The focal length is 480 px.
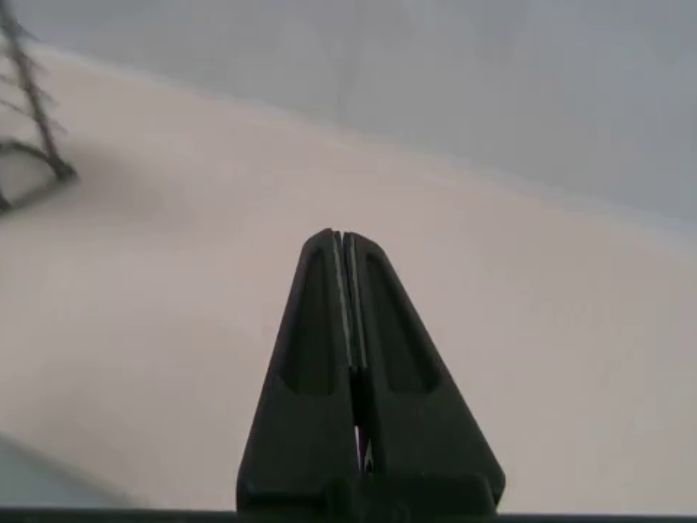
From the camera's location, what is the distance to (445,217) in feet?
1.989

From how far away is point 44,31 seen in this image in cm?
78.5

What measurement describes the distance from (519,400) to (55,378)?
37.4cm

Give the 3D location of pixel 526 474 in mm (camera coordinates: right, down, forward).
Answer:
(130, 157, 361)

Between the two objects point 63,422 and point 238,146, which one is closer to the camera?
point 63,422

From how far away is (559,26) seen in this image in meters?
0.590

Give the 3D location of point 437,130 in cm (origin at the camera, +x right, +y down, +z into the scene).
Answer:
(13.0, -19.2, 70.8)

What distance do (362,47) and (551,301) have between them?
416mm

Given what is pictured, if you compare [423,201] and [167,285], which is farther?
[423,201]

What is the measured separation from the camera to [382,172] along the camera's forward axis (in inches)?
26.46

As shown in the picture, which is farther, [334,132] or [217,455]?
[334,132]

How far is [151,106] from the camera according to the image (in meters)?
0.704

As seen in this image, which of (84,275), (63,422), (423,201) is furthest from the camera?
(423,201)

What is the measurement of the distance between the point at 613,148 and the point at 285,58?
0.472 meters

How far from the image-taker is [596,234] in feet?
2.060

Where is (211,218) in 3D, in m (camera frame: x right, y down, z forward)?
(-0.155, -0.048, 0.527)

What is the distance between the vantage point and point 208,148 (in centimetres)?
64.5

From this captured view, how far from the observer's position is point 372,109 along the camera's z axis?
0.714 m

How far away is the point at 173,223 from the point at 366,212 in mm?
229

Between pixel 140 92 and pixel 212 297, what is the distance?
0.469 metres

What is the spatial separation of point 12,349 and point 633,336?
568 millimetres

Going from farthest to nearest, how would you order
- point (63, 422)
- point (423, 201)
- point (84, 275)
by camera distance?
1. point (423, 201)
2. point (84, 275)
3. point (63, 422)

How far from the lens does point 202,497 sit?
30.6cm
